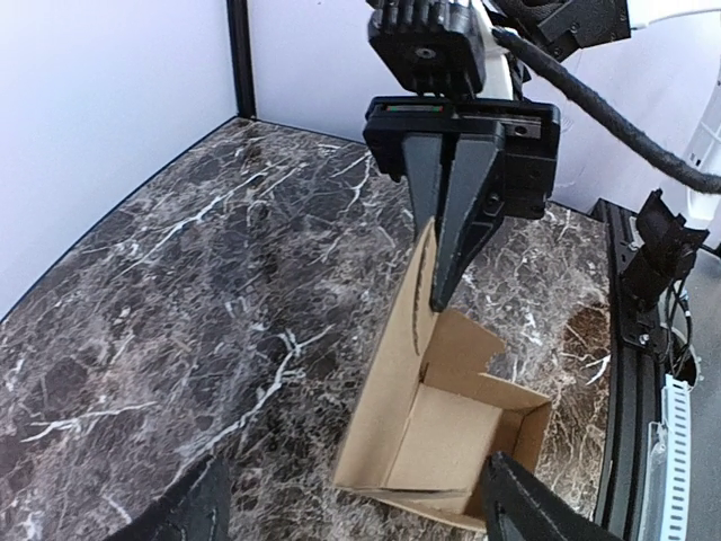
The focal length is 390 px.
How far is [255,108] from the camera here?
2.530ft

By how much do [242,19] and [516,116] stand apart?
676 mm

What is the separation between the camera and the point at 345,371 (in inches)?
14.21

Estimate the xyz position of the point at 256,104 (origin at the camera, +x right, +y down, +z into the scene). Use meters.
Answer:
(-0.206, -0.363, 0.768)

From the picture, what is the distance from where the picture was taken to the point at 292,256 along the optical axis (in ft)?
1.505

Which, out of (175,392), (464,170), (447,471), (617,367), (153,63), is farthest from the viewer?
(153,63)

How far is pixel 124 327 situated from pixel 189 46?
494mm

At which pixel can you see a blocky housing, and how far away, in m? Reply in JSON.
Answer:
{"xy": [518, 158], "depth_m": 0.174}

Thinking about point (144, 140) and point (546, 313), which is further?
point (144, 140)

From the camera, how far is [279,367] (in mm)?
361

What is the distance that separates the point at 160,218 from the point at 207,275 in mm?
148

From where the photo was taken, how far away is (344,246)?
1.551ft

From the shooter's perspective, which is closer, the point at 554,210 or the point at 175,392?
the point at 175,392

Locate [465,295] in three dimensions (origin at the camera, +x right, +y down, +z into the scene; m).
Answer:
(0.131, 0.027, 0.428)

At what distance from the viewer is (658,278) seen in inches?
14.59

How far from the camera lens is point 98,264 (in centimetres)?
43.9

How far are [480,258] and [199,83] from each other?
0.578 meters

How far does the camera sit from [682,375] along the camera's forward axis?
1.138 ft
